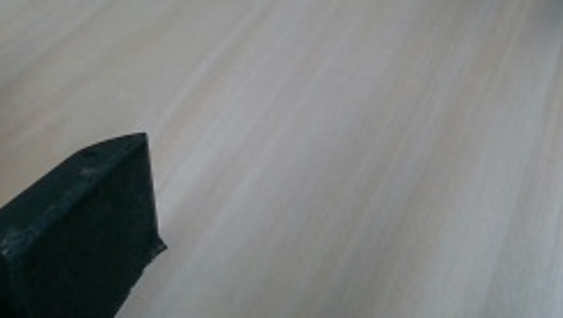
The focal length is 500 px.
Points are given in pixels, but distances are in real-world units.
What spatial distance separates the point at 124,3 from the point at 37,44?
1.50 inches

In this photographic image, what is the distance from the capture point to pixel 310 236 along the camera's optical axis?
14.8cm

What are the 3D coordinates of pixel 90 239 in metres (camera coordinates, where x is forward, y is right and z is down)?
(0.073, -0.026, 0.011)

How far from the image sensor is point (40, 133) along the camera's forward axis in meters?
0.182

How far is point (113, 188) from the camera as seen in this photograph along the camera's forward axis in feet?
0.255

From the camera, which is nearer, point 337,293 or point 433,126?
point 337,293

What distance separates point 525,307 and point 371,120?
0.246 feet

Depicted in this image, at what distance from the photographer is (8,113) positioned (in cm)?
18.9

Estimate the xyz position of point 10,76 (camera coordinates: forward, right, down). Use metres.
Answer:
(0.200, -0.103, -0.032)

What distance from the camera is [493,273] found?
135 millimetres

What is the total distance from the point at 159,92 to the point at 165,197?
0.046 meters

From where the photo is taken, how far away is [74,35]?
0.211 meters

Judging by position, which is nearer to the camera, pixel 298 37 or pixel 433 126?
pixel 433 126

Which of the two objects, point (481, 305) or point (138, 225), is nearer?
point (138, 225)

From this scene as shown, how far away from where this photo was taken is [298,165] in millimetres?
163

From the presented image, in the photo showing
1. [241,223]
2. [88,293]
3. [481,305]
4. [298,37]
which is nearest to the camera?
[88,293]

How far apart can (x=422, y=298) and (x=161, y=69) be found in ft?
0.412

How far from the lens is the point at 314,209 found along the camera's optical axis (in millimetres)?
153

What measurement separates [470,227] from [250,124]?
0.262 feet

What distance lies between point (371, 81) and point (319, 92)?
0.79 inches

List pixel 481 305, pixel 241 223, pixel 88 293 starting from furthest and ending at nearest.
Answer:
pixel 241 223 > pixel 481 305 > pixel 88 293

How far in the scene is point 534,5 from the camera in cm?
19.4

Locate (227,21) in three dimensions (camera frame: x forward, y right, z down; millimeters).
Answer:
(207, -22, -57)
